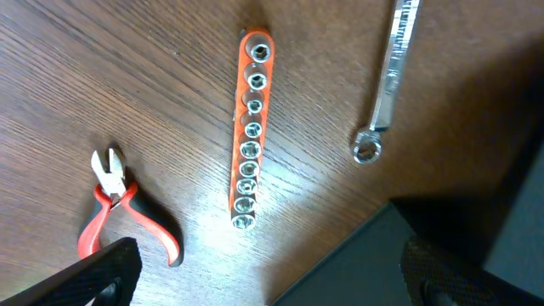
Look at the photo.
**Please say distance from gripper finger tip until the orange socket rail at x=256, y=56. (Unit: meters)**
approx 0.081 m

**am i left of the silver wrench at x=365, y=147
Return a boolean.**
true

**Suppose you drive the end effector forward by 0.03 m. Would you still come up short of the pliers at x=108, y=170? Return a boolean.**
true

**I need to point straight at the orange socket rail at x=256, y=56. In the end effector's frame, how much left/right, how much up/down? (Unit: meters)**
Move 0.007 m left and 0.057 m up.

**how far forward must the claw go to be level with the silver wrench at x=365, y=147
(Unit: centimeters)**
It's 8.8 cm.

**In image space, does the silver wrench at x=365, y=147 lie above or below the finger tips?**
The silver wrench at x=365, y=147 appears above the finger tips in the picture.

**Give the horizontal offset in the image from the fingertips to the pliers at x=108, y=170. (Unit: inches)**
Estimate: 3.7 in left.

